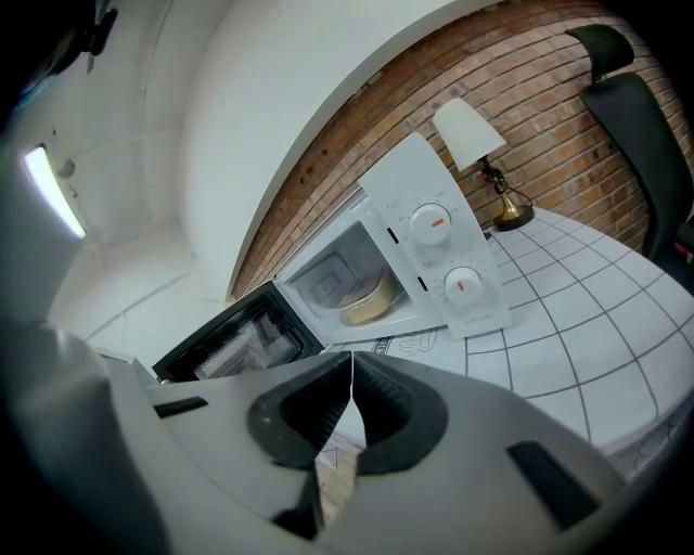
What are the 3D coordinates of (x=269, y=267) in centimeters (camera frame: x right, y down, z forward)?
(-66.6, -6.0, 127.8)

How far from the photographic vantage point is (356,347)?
37.6 centimetres

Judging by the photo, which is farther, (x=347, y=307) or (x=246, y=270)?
(x=246, y=270)

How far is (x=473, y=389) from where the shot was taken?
2.00 inches

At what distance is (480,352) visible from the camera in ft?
0.545

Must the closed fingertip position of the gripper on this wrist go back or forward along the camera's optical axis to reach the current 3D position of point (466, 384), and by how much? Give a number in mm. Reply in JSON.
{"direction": "back", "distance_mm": 51}

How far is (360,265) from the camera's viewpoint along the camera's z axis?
1.954 feet

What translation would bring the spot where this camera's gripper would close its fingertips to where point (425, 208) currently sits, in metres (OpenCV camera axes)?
(0.076, -0.113, 0.031)

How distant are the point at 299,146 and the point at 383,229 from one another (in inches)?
25.76

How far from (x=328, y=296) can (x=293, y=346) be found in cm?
19.2

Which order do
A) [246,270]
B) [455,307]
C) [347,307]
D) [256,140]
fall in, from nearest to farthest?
[455,307] → [347,307] → [256,140] → [246,270]

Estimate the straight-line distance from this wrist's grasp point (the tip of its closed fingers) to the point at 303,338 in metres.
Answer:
0.341

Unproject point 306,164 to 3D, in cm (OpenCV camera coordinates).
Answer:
(-21.2, -53.7, 69.7)

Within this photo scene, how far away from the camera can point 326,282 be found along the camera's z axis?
0.549 metres

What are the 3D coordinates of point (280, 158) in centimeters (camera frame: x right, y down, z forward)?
(-30.2, -50.2, 59.4)

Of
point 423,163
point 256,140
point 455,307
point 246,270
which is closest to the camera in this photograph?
point 423,163

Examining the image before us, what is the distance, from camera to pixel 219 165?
2.686ft

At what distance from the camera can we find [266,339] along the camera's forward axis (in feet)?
1.198

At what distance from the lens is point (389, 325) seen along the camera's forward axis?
11.53 inches

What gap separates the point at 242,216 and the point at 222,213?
32.6 centimetres

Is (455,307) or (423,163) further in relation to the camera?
(455,307)

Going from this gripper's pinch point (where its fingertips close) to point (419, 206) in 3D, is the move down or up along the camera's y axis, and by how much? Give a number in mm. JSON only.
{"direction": "up", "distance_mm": 120}

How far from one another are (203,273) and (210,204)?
173.8 cm

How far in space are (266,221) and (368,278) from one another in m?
0.953

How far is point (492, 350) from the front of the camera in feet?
0.512

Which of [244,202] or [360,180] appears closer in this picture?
[360,180]

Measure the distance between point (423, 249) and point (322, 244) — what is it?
16.8cm
